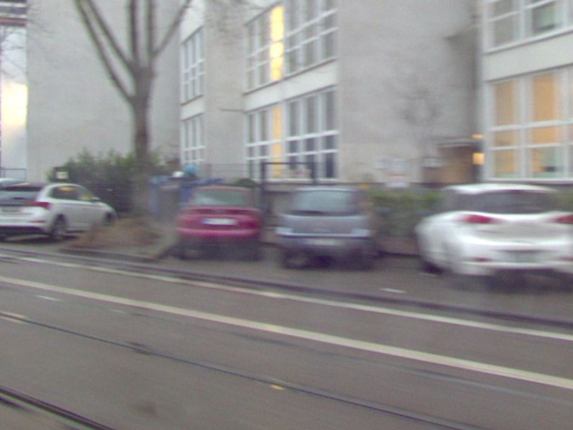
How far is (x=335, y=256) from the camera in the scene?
12.7 m

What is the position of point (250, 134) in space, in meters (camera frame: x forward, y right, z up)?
(33.19, -1.52, 3.42)

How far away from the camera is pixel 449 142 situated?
23919mm

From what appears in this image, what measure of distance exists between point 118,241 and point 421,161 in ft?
34.5

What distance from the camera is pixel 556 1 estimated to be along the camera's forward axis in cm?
2283

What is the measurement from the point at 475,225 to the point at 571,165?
9783mm

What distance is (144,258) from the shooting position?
48.7ft

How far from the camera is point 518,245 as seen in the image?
32.9 ft

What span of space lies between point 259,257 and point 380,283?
11.5 ft

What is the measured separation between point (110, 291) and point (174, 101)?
28.9m

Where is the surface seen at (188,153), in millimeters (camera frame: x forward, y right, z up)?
(37913, -4789, 2946)

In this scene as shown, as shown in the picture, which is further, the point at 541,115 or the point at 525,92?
the point at 541,115

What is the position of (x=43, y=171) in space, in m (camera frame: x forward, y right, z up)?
(37.53, -11.58, 2.07)

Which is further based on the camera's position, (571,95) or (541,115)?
(541,115)

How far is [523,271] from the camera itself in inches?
392

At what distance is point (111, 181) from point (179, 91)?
886cm

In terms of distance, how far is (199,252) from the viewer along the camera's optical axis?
48.1ft

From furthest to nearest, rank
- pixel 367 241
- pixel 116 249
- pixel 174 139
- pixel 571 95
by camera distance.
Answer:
pixel 174 139 > pixel 571 95 > pixel 116 249 > pixel 367 241

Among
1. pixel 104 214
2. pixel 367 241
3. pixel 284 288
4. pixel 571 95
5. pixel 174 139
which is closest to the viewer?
pixel 284 288

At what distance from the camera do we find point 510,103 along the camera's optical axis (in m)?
22.3

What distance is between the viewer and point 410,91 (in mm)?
23485

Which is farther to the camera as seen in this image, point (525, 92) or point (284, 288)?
point (525, 92)

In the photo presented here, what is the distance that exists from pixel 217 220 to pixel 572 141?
9592 mm
